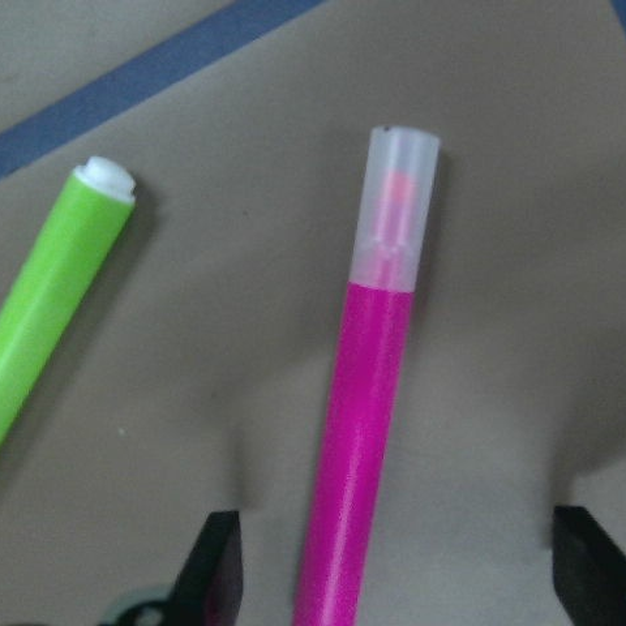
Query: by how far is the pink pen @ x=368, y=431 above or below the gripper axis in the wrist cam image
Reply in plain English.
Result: 3.2 centimetres up.
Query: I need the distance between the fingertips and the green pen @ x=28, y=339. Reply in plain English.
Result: Approximately 10.4 centimetres.
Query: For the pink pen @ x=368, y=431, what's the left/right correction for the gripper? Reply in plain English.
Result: My estimate is 0.7 centimetres left.
